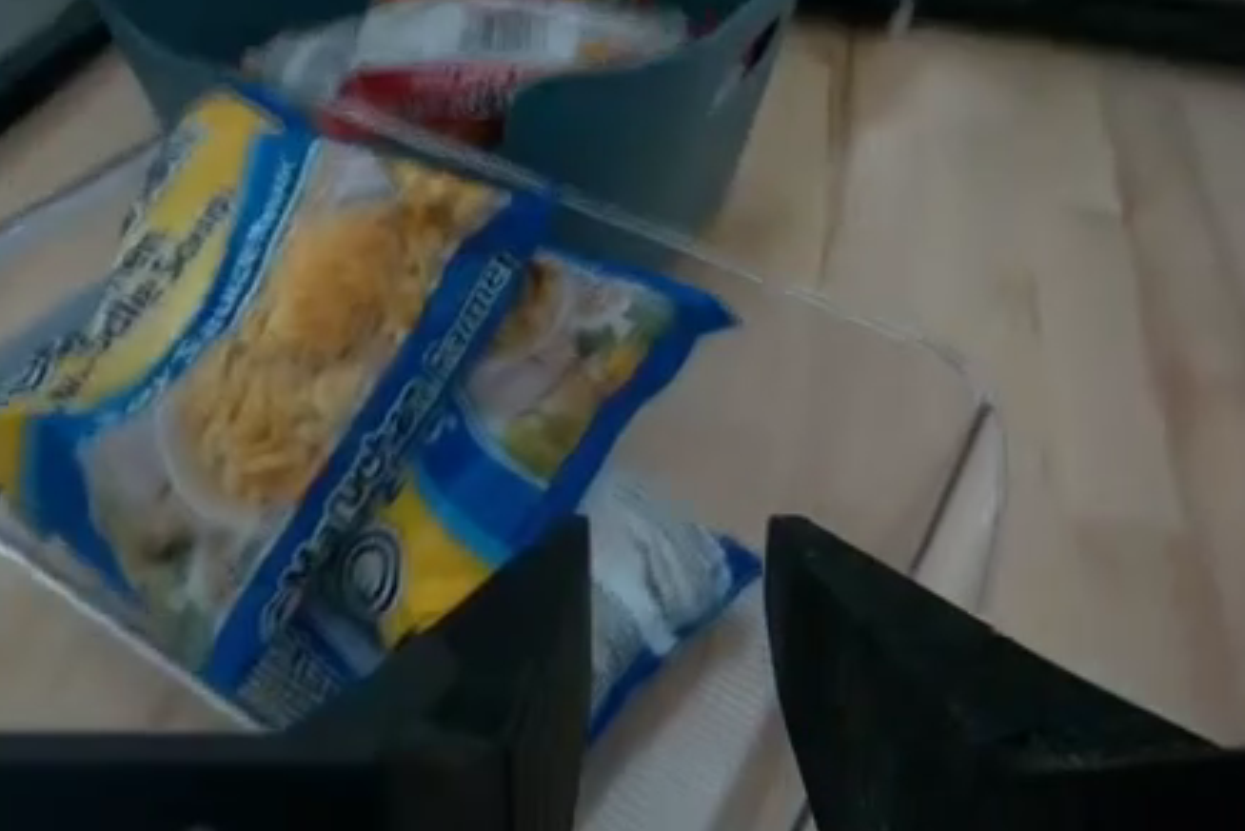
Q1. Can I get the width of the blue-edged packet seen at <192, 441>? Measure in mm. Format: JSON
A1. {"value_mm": 118}

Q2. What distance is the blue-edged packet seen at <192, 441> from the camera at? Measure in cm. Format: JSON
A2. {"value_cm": 20.2}

